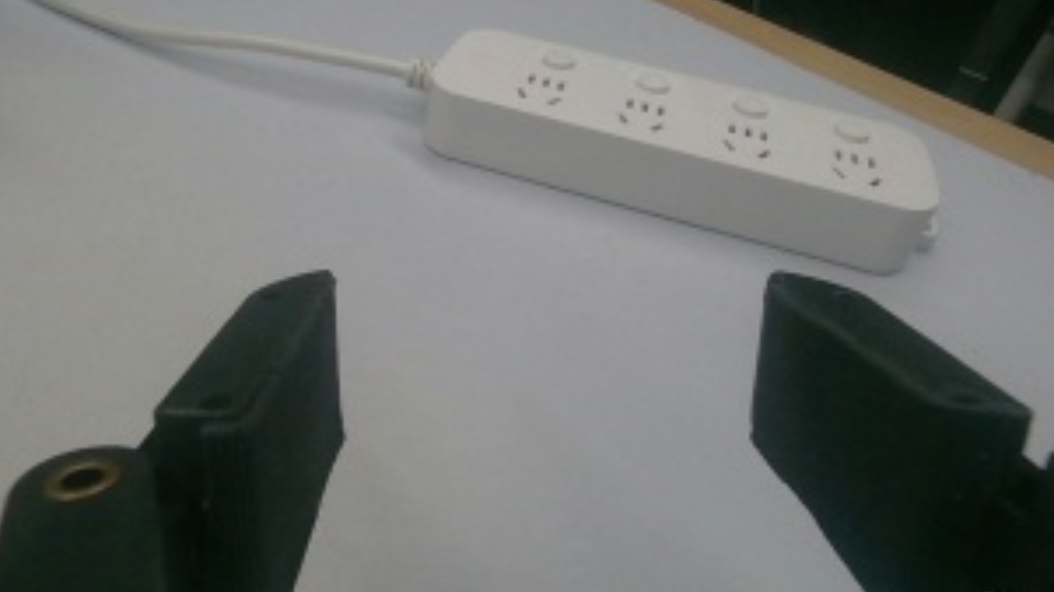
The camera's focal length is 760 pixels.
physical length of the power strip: 7.5 inches
